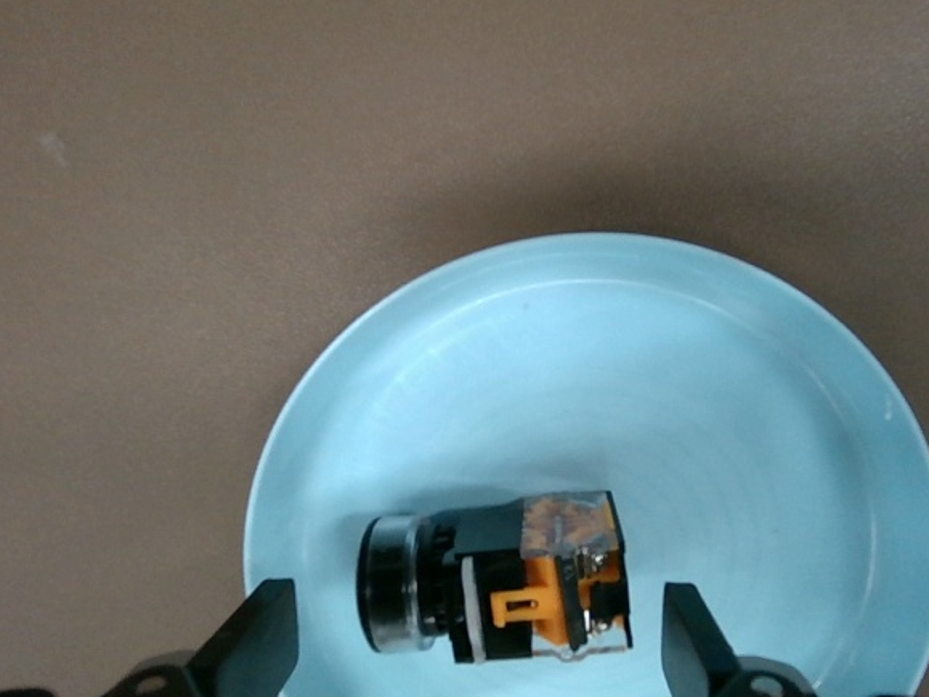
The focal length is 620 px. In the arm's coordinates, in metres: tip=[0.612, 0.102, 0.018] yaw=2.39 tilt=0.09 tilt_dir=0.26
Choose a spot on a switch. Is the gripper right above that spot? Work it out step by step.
Switch: pixel (514, 575)
Spot straight below the gripper: (479, 616)
Error right in the image ≈ 0.011 m
Error up in the image ≈ 0.018 m
Image right, in the arm's axes = (cos(yaw), sin(yaw)) = (cos(2.39), sin(2.39)) = (-0.731, 0.683)
Image up, in the arm's axes = (-sin(yaw), cos(yaw)) = (-0.683, -0.731)
Move = error right × image right + error up × image up = 0.011 × (-0.731, 0.683) + 0.018 × (-0.683, -0.731) = (-0.020, -0.006) m
Goal = tip + move = (0.612, 0.102) + (-0.020, -0.006) = (0.592, 0.096) m
Length of the move = √((-0.020)² + (-0.006)²) = 0.021 m
Lined up (within 0.02 m)? 0.021 ≥ 0.02, so no
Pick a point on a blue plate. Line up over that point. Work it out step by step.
Blue plate: pixel (644, 358)
Spot straight below the gripper: (479, 616)
Error right in the image ≈ 0.044 m
Error up in the image ≈ 0.067 m
Image right, in the arm's axes = (cos(yaw), sin(yaw)) = (cos(2.39), sin(2.39)) = (-0.731, 0.683)
Image up, in the arm's axes = (-sin(yaw), cos(yaw)) = (-0.683, -0.731)
Move = error right × image right + error up × image up = 0.044 × (-0.731, 0.683) + 0.067 × (-0.683, -0.731) = (-0.078, -0.019) m
Goal = tip + move = (0.612, 0.102) + (-0.078, -0.019) = (0.534, 0.083) m
Length of the move = √((-0.078)² + (-0.019)²) = 0.080 m
Lined up to begin with (within 0.02 m)? 0.080 ≥ 0.02, so no
